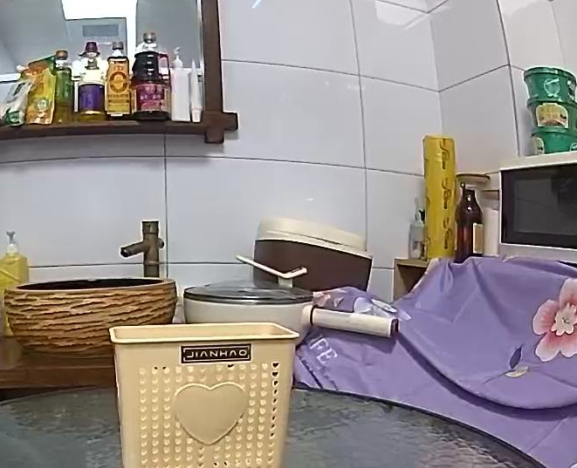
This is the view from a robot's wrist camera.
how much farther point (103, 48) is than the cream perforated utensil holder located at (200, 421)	3.2 ft
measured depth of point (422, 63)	5.7 ft
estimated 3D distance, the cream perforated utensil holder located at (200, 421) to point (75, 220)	3.7 ft
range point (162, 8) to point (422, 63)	2.7 ft
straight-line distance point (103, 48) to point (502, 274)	3.8 ft
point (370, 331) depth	3.4 ft
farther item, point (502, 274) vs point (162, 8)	Point (162, 8)
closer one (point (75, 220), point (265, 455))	Point (265, 455)
